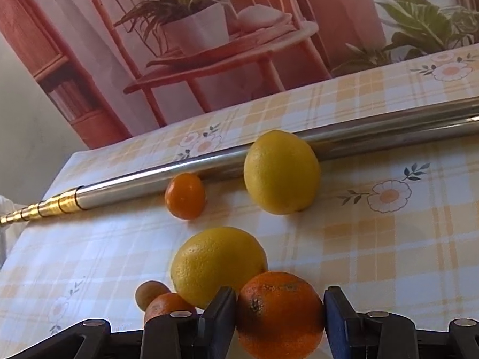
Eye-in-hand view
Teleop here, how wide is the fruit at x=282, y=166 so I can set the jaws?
roughly 5.4 centimetres
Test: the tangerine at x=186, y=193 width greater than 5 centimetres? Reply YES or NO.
NO
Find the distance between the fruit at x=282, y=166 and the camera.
roughly 26.7 centimetres
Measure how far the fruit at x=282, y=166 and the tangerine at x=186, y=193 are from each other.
roughly 10.4 centimetres
